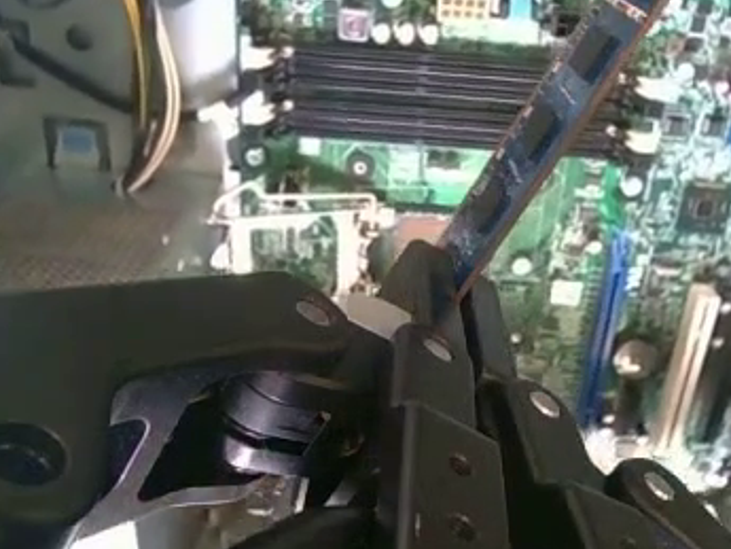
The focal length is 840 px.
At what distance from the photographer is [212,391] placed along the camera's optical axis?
10.3 cm

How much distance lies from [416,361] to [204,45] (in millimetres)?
260

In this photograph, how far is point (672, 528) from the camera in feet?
0.336

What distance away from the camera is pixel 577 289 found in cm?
36.9

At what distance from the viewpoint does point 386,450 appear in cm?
9.1

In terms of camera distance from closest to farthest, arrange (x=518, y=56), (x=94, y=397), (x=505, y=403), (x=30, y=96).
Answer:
(x=94, y=397)
(x=505, y=403)
(x=518, y=56)
(x=30, y=96)

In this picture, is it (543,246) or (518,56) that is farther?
(543,246)

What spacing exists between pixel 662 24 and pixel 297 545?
293 millimetres

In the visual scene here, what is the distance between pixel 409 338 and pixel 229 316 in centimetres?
2.9

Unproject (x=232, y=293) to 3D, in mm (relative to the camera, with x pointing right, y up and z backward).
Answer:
(-17, -3, -106)

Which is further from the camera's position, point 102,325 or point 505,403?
point 505,403

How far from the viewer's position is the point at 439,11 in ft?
1.019

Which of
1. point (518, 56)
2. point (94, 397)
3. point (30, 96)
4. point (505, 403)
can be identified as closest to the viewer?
point (94, 397)

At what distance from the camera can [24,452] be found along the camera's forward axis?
0.232 feet

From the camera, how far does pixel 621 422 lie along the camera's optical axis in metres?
0.392

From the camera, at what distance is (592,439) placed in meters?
0.399

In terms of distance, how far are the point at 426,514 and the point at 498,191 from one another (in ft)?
0.266

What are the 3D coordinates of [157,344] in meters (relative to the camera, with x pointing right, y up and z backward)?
(-0.022, -0.008, -0.090)

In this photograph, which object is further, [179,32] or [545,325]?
[545,325]

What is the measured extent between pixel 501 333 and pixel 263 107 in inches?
8.26

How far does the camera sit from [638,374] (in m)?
0.378

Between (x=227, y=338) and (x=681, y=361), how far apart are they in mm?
314

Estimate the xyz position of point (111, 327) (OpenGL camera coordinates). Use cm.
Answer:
(-2.7, -0.6, -8.9)
